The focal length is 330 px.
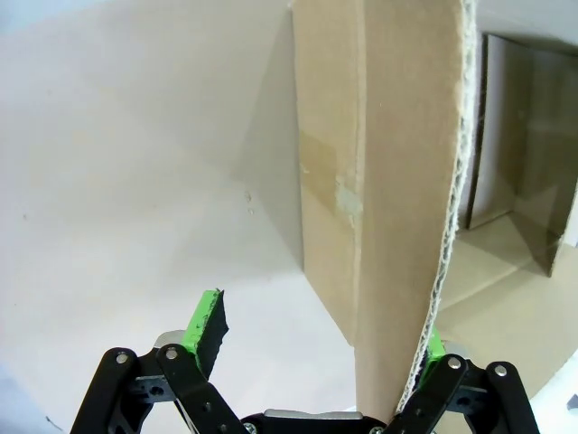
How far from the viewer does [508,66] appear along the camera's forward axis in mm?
294

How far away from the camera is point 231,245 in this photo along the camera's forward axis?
0.288m

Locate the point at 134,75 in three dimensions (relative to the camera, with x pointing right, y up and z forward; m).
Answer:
(-0.111, 0.105, 0.200)

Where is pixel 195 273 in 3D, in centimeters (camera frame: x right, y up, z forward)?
(-8.5, -4.7, 28.8)

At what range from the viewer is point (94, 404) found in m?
0.069

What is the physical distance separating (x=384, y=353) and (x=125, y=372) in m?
0.096

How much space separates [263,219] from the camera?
0.944ft

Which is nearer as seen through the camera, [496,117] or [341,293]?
[341,293]

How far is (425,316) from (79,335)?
1.061 ft

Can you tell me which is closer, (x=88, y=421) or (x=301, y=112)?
(x=88, y=421)

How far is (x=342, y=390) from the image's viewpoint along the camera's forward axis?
0.470 meters

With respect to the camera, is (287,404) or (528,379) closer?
(528,379)

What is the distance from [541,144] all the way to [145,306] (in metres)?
0.505

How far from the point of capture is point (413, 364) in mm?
99

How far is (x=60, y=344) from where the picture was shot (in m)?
0.265

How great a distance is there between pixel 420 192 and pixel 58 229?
26.7 cm

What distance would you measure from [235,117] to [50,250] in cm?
19.5

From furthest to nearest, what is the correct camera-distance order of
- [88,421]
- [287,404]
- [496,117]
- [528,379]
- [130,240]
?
[287,404]
[496,117]
[130,240]
[528,379]
[88,421]

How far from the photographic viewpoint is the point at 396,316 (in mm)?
109

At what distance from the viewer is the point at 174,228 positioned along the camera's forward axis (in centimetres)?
26.2

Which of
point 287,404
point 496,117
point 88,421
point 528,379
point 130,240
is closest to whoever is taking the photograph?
point 88,421

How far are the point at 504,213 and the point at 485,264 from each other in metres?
0.146

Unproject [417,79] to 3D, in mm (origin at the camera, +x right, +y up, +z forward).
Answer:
(34, 37, 76)
